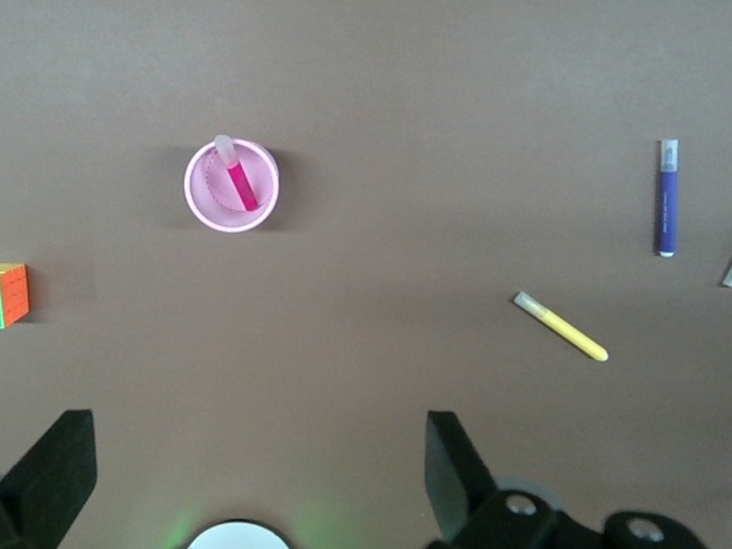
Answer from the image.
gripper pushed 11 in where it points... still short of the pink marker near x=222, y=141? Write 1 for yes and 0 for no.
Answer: 1
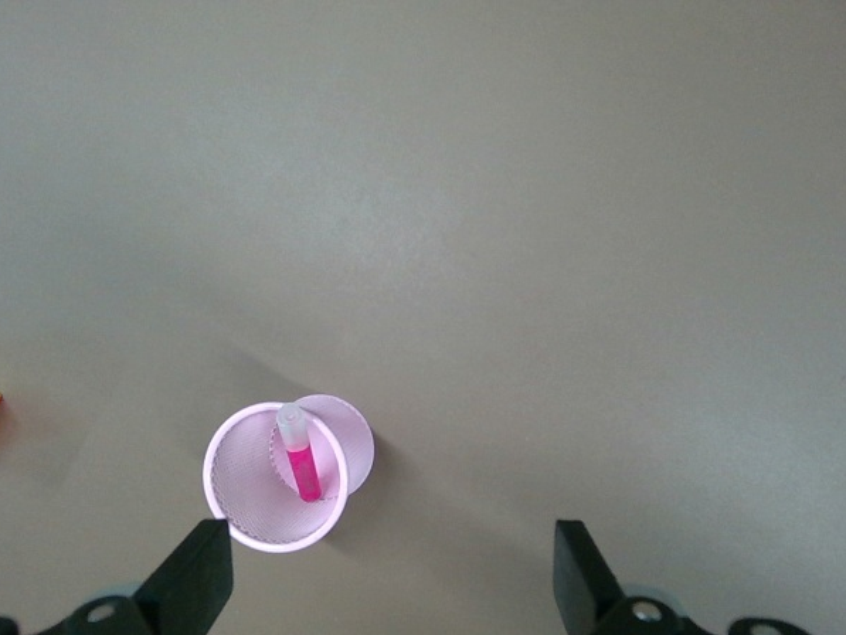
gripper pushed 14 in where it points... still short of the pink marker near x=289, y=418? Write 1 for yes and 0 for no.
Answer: 0
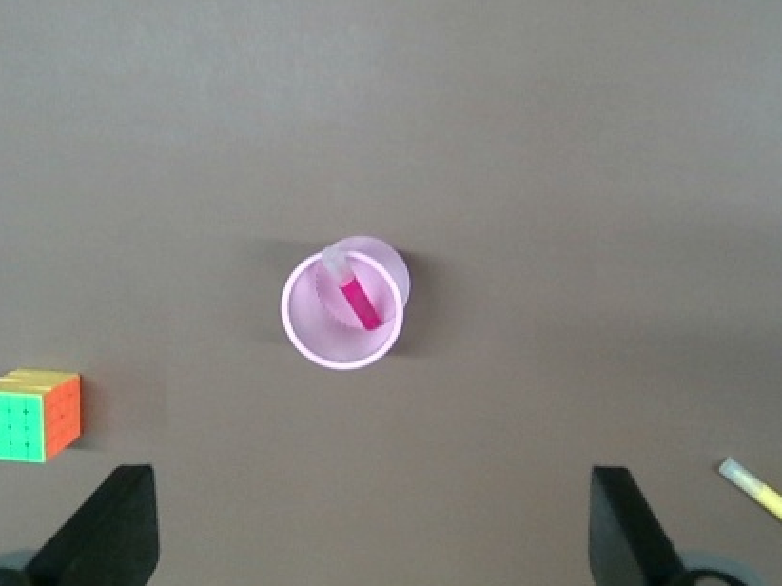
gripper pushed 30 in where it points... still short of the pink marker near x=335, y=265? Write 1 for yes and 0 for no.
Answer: 0
